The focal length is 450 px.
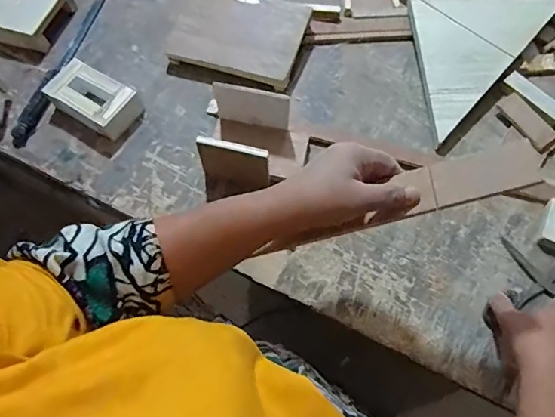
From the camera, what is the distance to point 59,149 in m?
0.59

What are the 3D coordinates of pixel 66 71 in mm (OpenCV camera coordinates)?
(-279, -183, 595)

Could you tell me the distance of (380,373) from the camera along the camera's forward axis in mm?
1111

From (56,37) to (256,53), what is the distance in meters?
0.31

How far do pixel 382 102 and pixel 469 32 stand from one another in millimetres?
176

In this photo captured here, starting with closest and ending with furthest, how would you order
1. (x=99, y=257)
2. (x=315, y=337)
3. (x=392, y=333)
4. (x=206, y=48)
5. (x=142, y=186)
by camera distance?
(x=99, y=257), (x=392, y=333), (x=142, y=186), (x=206, y=48), (x=315, y=337)

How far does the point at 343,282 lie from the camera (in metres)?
0.52

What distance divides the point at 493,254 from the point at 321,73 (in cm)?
33.4

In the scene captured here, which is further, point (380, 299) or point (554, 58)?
point (554, 58)

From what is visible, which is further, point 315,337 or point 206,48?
point 315,337

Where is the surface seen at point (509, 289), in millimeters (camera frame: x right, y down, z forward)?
(273, 94, 517)

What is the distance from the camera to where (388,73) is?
0.64 metres

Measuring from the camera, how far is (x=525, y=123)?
585 mm

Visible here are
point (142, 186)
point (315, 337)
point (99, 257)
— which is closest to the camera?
point (99, 257)

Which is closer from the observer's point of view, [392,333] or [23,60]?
[392,333]

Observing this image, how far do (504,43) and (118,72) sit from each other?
1.844 ft

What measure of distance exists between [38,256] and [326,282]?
0.30 meters

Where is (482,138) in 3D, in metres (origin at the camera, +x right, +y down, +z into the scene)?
(0.280, -0.096, 0.588)

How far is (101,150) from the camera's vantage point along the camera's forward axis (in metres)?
0.59

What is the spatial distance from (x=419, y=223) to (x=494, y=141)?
0.540ft

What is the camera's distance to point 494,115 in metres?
0.60

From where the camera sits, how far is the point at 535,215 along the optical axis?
0.55 meters

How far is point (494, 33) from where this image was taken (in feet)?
2.07
